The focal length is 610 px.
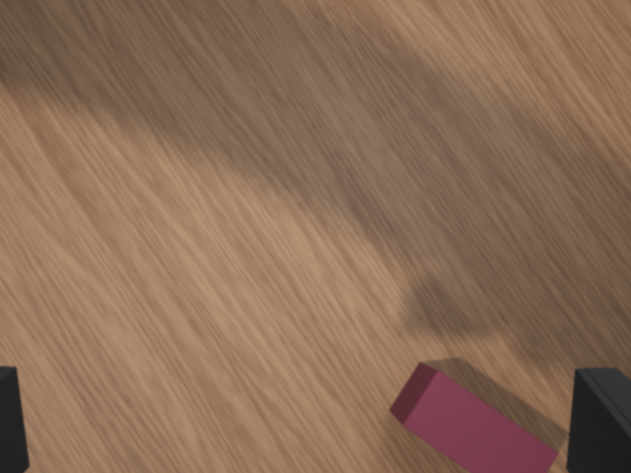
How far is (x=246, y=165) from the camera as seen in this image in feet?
1.444

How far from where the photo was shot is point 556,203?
17.47 inches

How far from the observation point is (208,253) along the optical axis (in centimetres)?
43.2

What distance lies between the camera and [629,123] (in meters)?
0.453

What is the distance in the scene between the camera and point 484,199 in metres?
0.443

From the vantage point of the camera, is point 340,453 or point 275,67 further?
point 275,67

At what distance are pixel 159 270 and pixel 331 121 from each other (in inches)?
6.38

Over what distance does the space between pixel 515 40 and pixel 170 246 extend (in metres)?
0.300

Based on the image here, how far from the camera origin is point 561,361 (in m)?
0.430

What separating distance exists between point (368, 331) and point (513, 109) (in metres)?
0.199

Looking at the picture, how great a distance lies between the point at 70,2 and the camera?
45.1cm

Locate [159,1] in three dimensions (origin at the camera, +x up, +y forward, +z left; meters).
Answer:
(0.172, 0.453, 0.114)

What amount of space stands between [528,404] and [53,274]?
0.343m

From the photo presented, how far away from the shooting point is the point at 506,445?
0.365 meters

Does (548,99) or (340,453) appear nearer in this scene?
(340,453)

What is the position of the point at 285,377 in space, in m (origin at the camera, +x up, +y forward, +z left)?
(-0.098, 0.423, 0.020)
